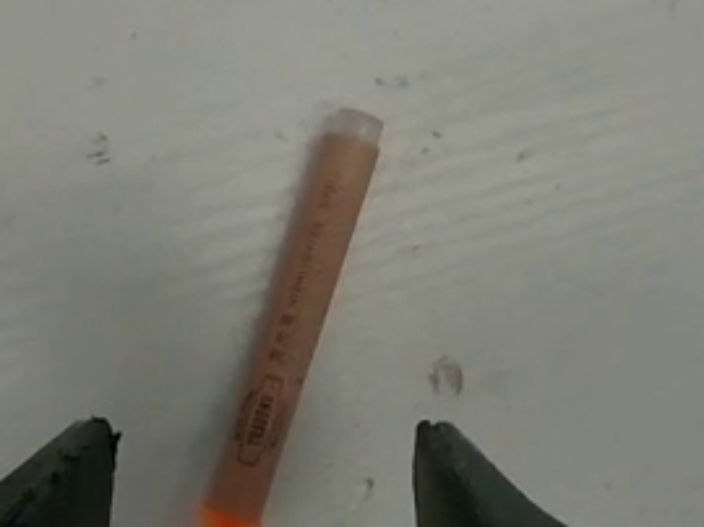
- Report the depth difference of the point at (564, 100) with respect to the point at (431, 515).
[a] 15 centimetres [b] 8 centimetres
- b
- Range to the point at (71, 452)?
[a] 41 centimetres [b] 75 centimetres [c] 13 centimetres [d] 23 centimetres
- c
- What's the distance from my viewpoint to the point at (509, 56)?
[a] 69 centimetres [b] 21 centimetres [c] 38 centimetres
- b
- Roughly how far is the point at (71, 452) from the point at (139, 241) in the actual scene?
[a] 15 centimetres [b] 7 centimetres [c] 4 centimetres [d] 32 centimetres
- b
- How far is the point at (671, 45) from the point at (700, 277)?
[a] 1 centimetre [b] 5 centimetres [c] 2 centimetres [d] 3 centimetres
- b
- what is distance of the point at (139, 241) to the camera
[a] 19 centimetres [b] 90 centimetres [c] 9 centimetres [d] 42 centimetres
- a
- what is distance of the point at (671, 45) to the camera
[a] 22 centimetres [b] 6 centimetres [c] 3 centimetres [d] 12 centimetres
- a
- The point at (700, 277) — depth?
[a] 39 centimetres [b] 12 centimetres [c] 22 centimetres
- c
